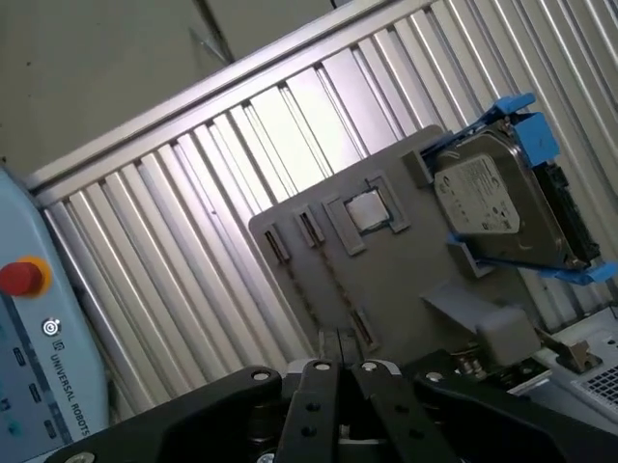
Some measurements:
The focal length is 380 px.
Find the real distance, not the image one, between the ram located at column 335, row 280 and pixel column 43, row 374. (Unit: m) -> 0.281 m
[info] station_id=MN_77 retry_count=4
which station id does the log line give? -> the station id is MN_77.
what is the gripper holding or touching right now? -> nothing that i can clearly see
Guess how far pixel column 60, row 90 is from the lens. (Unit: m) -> 1.084 m
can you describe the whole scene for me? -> a black gripper reaches in from the bottom over a ribbed metal table, where a grey plate holds a chip and some slim slotted parts. a hard drive with a white label sits in a blue bracket on the right. on the left there's a light blue universal robots pendant with a red button.
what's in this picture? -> a wrist camera view of a ribbed metal work surface with a grey plate holding computer parts, a hard drive in a blue bracket and a robot control pendant off to the left.
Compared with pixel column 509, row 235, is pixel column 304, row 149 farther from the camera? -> yes
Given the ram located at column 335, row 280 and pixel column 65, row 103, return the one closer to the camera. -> the ram located at column 335, row 280
